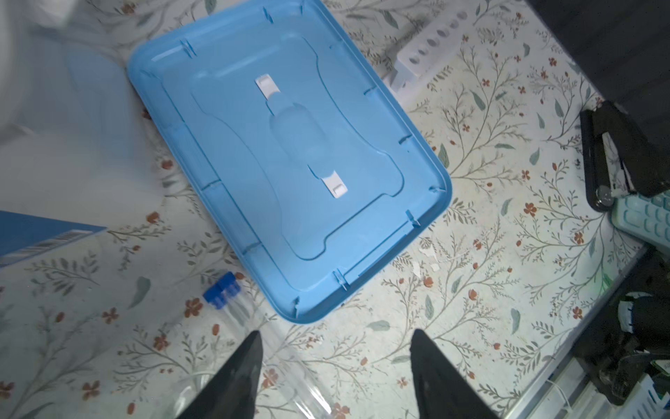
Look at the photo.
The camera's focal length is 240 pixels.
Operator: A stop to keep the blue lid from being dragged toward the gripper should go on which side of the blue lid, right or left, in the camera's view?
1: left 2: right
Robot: 2
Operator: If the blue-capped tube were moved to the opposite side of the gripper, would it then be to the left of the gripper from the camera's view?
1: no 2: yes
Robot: 1
